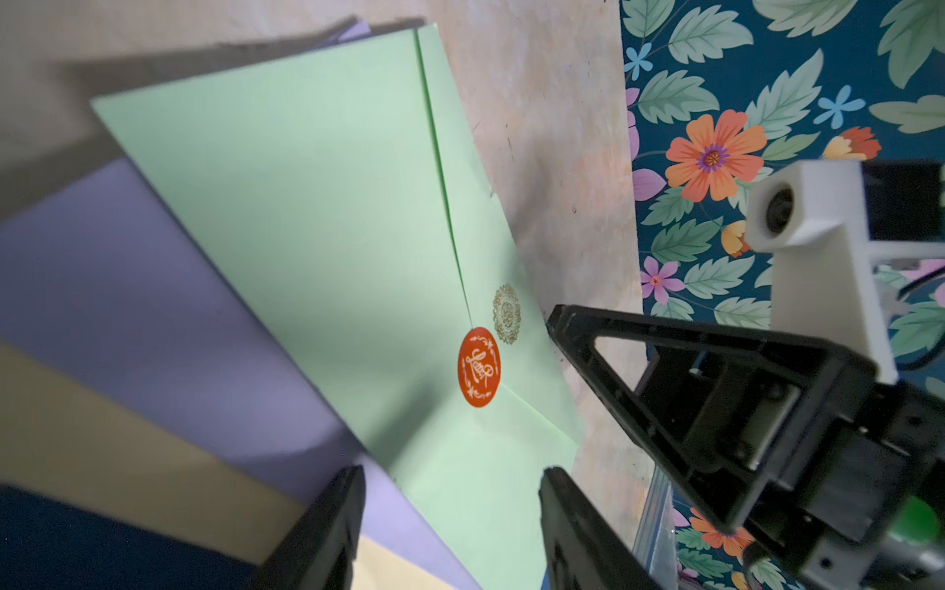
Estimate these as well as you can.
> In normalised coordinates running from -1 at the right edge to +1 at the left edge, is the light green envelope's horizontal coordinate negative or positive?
positive
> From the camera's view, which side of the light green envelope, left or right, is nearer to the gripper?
right
